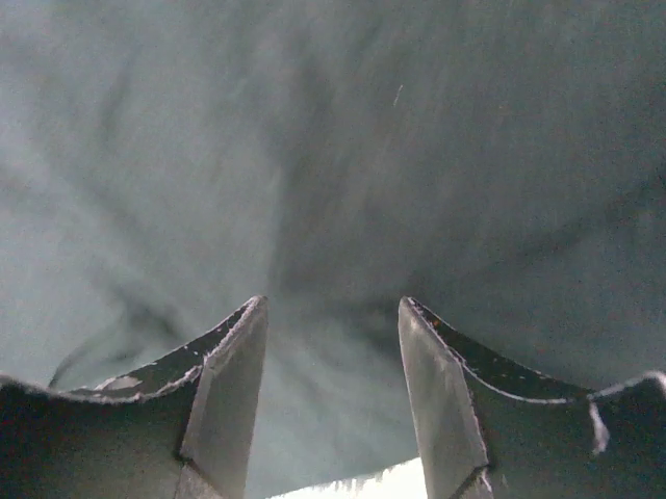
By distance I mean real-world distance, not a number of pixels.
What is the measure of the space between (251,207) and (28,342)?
0.165m

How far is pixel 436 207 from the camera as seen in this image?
0.140m

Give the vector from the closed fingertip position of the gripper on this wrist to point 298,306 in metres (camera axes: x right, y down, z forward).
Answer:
(-0.014, 0.002, 0.020)

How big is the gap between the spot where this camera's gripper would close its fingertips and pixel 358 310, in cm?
1.8

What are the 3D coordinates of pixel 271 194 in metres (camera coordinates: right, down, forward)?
(-0.025, -0.022, 0.151)

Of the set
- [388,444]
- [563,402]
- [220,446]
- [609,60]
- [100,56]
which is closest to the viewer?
[563,402]

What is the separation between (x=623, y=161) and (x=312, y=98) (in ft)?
0.321

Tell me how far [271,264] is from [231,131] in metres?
0.053

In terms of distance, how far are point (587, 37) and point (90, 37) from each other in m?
0.160

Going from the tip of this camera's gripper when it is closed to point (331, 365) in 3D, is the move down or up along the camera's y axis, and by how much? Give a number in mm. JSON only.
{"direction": "down", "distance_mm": 30}

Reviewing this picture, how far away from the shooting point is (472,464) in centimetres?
7.1

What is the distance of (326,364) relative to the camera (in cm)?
17.9

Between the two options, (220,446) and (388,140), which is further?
(388,140)

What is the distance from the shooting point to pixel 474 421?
0.070m

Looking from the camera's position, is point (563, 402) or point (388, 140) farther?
point (388, 140)

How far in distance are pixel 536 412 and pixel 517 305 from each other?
0.108 m

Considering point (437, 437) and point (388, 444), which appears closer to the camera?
point (437, 437)

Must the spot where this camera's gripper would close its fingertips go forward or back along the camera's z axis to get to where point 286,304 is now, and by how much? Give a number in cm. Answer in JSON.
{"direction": "forward", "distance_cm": 2.1}

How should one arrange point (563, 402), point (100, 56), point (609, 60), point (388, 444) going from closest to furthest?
point (563, 402), point (609, 60), point (100, 56), point (388, 444)

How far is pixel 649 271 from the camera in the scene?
0.132m

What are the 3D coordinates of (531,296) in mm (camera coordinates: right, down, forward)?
(69, 15, 145)

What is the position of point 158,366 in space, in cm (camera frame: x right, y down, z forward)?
(-3.8, 2.4, 8.6)

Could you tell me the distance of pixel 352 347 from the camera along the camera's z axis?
0.566 feet

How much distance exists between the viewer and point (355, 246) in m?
0.153

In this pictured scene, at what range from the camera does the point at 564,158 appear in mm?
124

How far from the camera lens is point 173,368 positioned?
0.278 feet

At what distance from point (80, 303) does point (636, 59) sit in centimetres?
23.9
